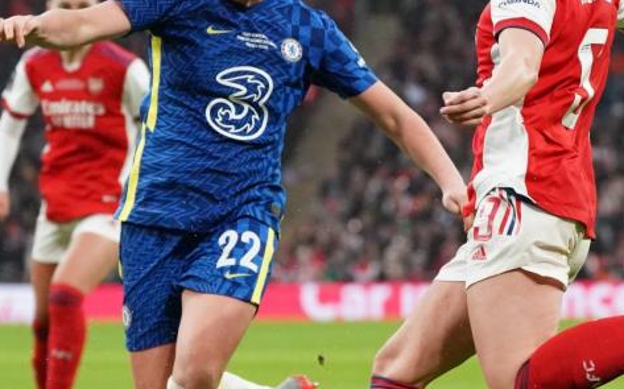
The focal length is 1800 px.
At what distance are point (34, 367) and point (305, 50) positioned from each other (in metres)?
4.97

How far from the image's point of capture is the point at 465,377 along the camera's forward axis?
54.7 feet

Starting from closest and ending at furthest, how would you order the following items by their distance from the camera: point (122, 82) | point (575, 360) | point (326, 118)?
1. point (575, 360)
2. point (122, 82)
3. point (326, 118)

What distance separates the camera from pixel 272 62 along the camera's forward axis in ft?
20.0

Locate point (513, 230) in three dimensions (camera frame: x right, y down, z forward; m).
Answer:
(0.61, 0.11, 5.41)

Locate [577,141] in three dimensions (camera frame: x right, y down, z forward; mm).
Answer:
(826, -164, 5603)

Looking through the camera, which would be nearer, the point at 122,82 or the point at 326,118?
the point at 122,82

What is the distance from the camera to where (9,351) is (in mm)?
20180

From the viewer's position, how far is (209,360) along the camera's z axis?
5897 millimetres

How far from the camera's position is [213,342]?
19.3 feet

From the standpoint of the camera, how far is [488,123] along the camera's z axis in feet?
18.2

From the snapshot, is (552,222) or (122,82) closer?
(552,222)

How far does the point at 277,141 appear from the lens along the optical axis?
6215 mm

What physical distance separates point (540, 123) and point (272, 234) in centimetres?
112

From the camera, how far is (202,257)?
6.01m

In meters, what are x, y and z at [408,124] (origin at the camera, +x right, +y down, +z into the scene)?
(0.33, -0.24, 6.18)

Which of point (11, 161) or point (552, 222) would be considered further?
point (11, 161)

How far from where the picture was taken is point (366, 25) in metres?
37.6

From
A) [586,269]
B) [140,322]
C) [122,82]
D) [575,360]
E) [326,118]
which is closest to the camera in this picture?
[575,360]

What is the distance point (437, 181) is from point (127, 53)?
4259 mm

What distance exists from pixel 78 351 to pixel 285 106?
389 centimetres

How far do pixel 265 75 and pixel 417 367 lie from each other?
3.65 ft

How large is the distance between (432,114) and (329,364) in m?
17.0
